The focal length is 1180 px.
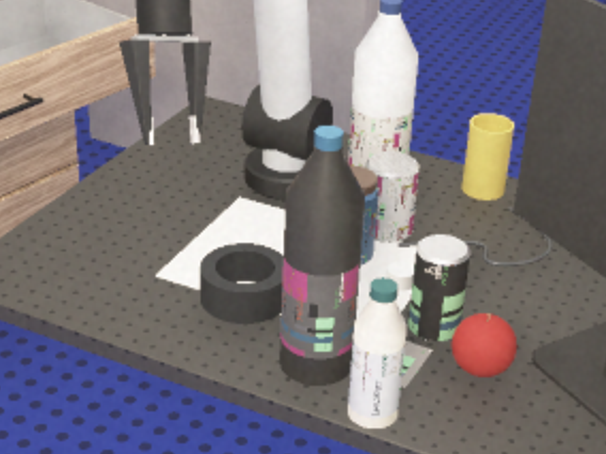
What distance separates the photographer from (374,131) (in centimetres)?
166.1

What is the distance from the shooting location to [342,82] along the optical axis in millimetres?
2749

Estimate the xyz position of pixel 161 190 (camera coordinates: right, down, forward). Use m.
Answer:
(-0.210, -0.053, 1.762)

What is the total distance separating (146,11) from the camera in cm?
140.4

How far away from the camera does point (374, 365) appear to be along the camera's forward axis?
1.28m

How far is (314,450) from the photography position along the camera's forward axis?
2.17m

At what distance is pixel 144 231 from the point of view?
166.3 cm

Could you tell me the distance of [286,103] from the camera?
168.6 centimetres

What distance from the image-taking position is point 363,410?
131.3 centimetres

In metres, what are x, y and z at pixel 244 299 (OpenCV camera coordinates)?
(-0.072, 0.090, 1.463)

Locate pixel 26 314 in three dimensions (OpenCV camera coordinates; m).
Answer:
(-0.345, 0.110, 1.489)

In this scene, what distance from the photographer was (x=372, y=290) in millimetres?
1251
